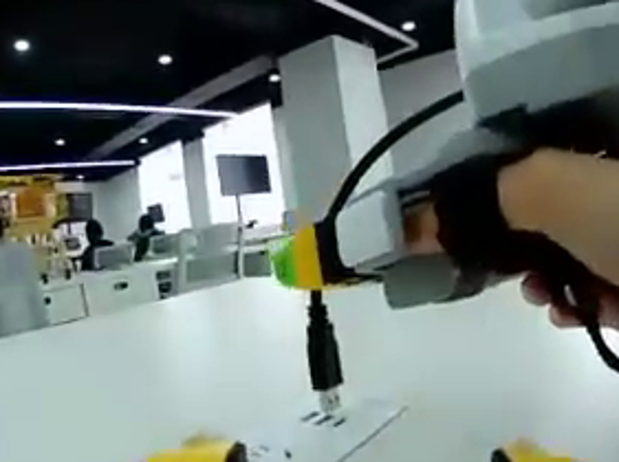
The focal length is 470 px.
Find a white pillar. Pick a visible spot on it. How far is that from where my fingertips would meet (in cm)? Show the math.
Where the fingertips would meet: at (349, 402), depth ≈ 12.4 cm
White pillar: at (335, 113), depth ≈ 411.0 cm
Ahead = object depth − fingertip depth = 411.0 − 12.4 = 398.6 cm
Right of the fingertips ≈ -19.9 cm
Down from the fingertips ≈ -104.9 cm
Distance = √(ahead² + right² + down²) = √(398.6² + (-19.9)² + (-104.9)²) = 412.7 cm
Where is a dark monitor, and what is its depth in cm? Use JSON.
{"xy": [243, 177], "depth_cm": 399.3}
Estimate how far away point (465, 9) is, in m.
0.15
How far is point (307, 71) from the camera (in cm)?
426.2
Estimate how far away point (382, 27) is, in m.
4.25
